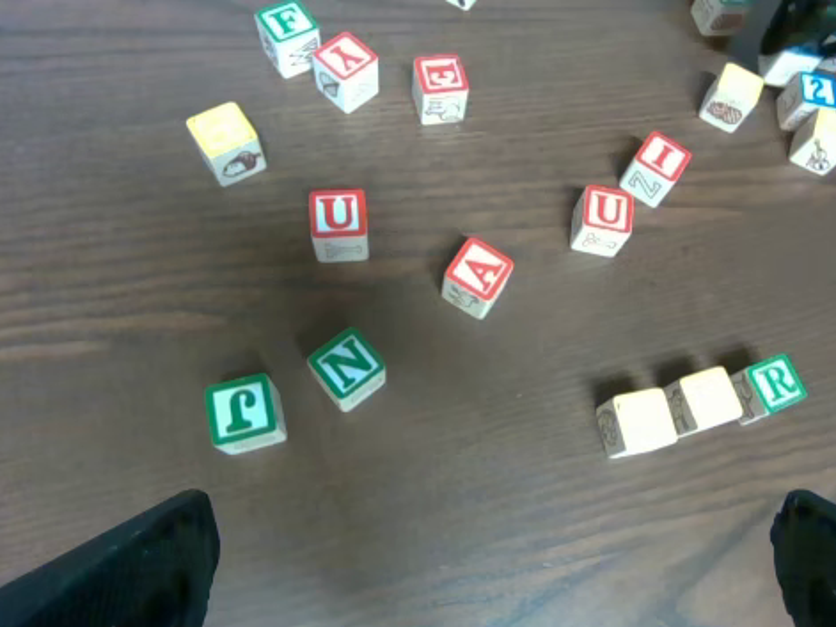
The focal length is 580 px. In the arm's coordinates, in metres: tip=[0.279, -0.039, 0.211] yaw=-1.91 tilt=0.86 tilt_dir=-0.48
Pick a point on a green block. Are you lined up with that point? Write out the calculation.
Green block: at (347, 363)
Spot straight below the gripper: (417, 548)
Offset right in the picture ≈ -0.042 m
Offset up in the picture ≈ 0.086 m
Picture right, in the arm's axes = (cos(yaw), sin(yaw)) = (cos(-1.91), sin(-1.91)) = (-0.333, -0.943)
Picture up, in the arm's axes = (-sin(yaw), cos(yaw)) = (0.943, -0.333)
Move = offset right × picture right + offset up × picture up = -0.042 × (-0.333, -0.943) + 0.086 × (0.943, -0.333) = (0.095, 0.011) m
Target = tip + move = (0.279, -0.039) + (0.095, 0.011) = (0.374, -0.028) m
Distance to move = √(0.095² + 0.011²) = 0.096 m
Lined up (within 0.02 m)? 0.096 ≥ 0.02, so no
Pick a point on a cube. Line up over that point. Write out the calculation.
Cube: at (244, 400)
Spot straight below the gripper: (417, 548)
Offset right in the picture ≈ -0.087 m
Offset up in the picture ≈ 0.064 m
Picture right, in the arm's axes = (cos(yaw), sin(yaw)) = (cos(-1.91), sin(-1.91)) = (-0.333, -0.943)
Picture up, in the arm's axes = (-sin(yaw), cos(yaw)) = (0.943, -0.333)
Move = offset right × picture right + offset up × picture up = -0.087 × (-0.333, -0.943) + 0.064 × (0.943, -0.333) = (0.089, 0.061) m
Target = tip + move = (0.279, -0.039) + (0.089, 0.061) = (0.368, 0.022) m
Distance to move = √(0.089² + 0.061²) = 0.108 m
Lined up to begin with (within 0.02 m)? 0.108 ≥ 0.02, so no
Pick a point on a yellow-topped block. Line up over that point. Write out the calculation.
Yellow-topped block: at (220, 126)
Spot straight below the gripper: (417, 548)
Offset right in the picture ≈ -0.126 m
Offset up in the picture ≈ 0.219 m
Picture right, in the arm's axes = (cos(yaw), sin(yaw)) = (cos(-1.91), sin(-1.91)) = (-0.333, -0.943)
Picture up, in the arm's axes = (-sin(yaw), cos(yaw)) = (0.943, -0.333)
Move = offset right × picture right + offset up × picture up = -0.126 × (-0.333, -0.943) + 0.219 × (0.943, -0.333) = (0.248, 0.046) m
Target = tip + move = (0.279, -0.039) + (0.248, 0.046) = (0.527, 0.007) m
Distance to move = √(0.248² + 0.046²) = 0.252 m
Lined up to begin with (within 0.02 m)? 0.252 ≥ 0.02, so no
